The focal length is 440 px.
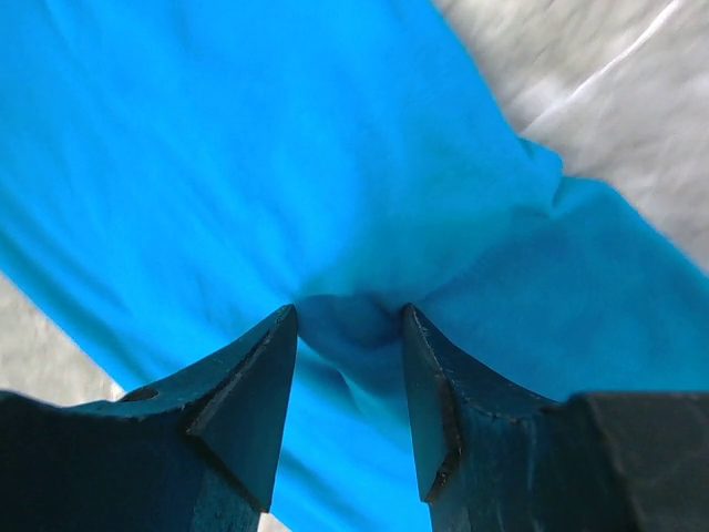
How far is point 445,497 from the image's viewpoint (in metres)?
0.071

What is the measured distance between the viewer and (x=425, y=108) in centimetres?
12.5

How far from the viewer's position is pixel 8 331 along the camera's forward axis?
0.671 ft

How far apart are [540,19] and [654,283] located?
8.3cm

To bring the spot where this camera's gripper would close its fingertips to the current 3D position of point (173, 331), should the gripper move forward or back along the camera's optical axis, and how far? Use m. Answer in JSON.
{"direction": "forward", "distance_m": 0.026}

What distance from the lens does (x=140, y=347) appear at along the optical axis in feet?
0.606

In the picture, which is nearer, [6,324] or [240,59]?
[240,59]

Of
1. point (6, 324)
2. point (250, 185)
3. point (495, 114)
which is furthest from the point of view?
point (6, 324)

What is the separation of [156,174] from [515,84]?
12.4cm

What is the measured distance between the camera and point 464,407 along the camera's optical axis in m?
0.068

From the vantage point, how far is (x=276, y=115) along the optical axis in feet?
0.448

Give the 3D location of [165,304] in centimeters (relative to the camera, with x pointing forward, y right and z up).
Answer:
(17.2, -7.9, -1.6)

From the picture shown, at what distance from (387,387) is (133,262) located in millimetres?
110

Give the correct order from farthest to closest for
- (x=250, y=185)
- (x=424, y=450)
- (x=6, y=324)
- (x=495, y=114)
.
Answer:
(x=6, y=324)
(x=250, y=185)
(x=495, y=114)
(x=424, y=450)

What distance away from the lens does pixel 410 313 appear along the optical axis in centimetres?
13.6

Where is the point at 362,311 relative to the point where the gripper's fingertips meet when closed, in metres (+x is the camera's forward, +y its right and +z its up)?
(0.002, 0.005, 0.002)

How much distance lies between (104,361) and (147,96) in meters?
0.117

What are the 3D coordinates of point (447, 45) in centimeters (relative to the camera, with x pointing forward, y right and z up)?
(11.9, 2.3, 6.0)

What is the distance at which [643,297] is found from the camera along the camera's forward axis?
13.2cm

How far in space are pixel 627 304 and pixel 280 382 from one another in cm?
10.8

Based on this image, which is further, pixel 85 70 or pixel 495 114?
pixel 85 70

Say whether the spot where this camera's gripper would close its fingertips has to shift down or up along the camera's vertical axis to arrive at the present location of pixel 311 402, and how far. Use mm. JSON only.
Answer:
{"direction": "down", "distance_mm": 36}

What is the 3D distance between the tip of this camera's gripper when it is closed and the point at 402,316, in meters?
0.019

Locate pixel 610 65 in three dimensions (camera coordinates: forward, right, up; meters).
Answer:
(0.115, 0.066, 0.053)

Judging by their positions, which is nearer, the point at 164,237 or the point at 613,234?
the point at 613,234

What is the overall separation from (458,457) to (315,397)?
0.375ft

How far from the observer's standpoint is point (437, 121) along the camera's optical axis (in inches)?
4.96
